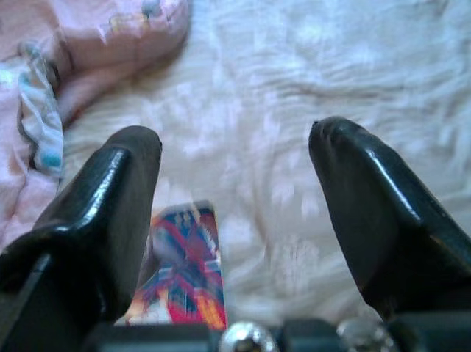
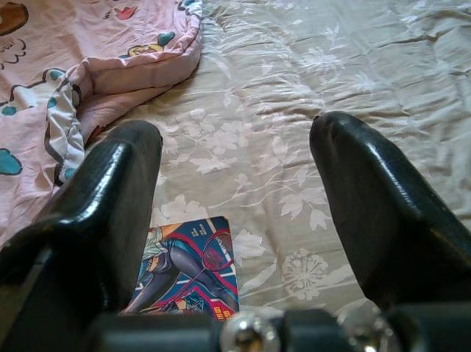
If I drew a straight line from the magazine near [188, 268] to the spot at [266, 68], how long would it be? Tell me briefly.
Close to 0.434 metres.

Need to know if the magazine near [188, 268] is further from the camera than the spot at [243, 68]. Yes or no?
No.

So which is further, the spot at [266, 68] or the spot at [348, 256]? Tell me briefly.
The spot at [266, 68] is the farther one.

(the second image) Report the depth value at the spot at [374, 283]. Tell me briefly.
I'd estimate 0.071 metres.

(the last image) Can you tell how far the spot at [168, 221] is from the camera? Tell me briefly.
About 0.413 metres.

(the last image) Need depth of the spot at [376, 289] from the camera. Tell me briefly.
Roughly 0.070 metres.

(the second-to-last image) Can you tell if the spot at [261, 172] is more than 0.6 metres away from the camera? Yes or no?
No.

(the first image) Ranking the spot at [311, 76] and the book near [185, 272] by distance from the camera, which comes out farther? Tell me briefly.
That's the spot at [311, 76].

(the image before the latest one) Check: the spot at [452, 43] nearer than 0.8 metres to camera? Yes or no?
Yes.

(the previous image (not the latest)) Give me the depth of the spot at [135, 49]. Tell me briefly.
0.510 metres from the camera.

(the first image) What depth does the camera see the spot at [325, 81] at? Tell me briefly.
Looks like 0.488 metres.

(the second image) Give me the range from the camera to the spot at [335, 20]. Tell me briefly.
The depth is 0.690 metres.

